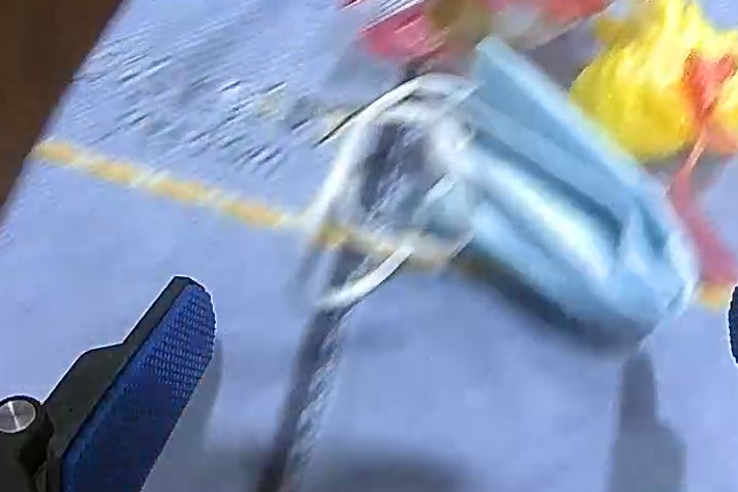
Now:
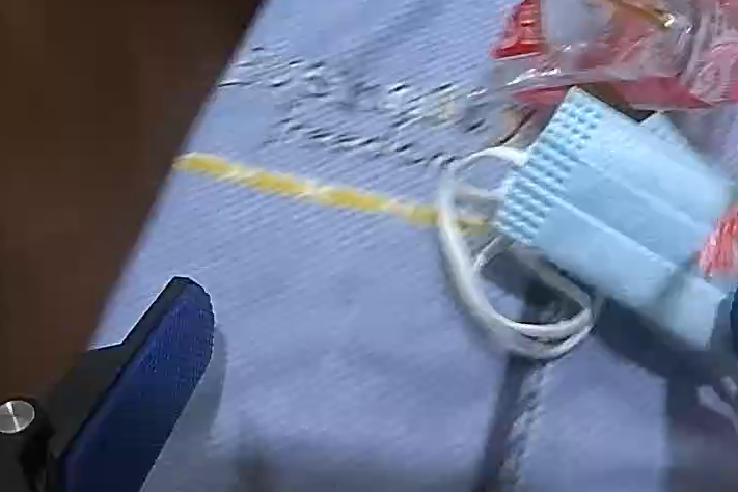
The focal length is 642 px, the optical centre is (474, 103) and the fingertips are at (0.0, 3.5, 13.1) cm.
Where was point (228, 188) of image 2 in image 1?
[76, 175]
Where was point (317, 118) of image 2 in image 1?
[158, 111]
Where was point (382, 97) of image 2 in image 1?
[218, 93]
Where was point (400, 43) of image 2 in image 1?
[241, 40]
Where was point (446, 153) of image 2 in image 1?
[270, 148]
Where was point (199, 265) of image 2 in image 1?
[44, 248]
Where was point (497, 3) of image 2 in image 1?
[337, 4]
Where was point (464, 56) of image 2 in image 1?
[298, 55]
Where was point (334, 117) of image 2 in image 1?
[173, 111]
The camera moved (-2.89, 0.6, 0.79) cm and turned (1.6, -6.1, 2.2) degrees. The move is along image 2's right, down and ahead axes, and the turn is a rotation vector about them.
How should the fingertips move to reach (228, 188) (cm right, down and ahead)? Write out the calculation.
Same point in image 1: (76, 175)
Lens distortion: too large to triangulate
Depth ≈ 15.1 cm
Right of the camera ≈ -6.1 cm
Down from the camera ≈ 2.1 cm
Offset = (right, down, depth) - fingertips = (-6.1, 2.1, 15.1) - (0.0, 3.5, 13.1) = (-6.1, -1.4, 2.0) cm
Between the fingers? no
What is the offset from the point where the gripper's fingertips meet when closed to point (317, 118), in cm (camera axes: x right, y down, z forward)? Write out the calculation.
Same point in image 1: (158, 111)
Lens distortion: too large to triangulate
Depth ≈ 16.3 cm
Right of the camera = (x - centre x) · depth / focal length = (317 - 474) · 16.3 / 642 = -4.0 cm
Down from the camera = (y - centre y) · depth / focal length = (118 - 103) · 16.3 / 642 = 0.4 cm
Offset = (right, down, depth) - fingertips = (-4.0, 0.4, 16.3) - (0.0, 3.5, 13.1) = (-4.0, -3.1, 3.2) cm
Between the fingers? no
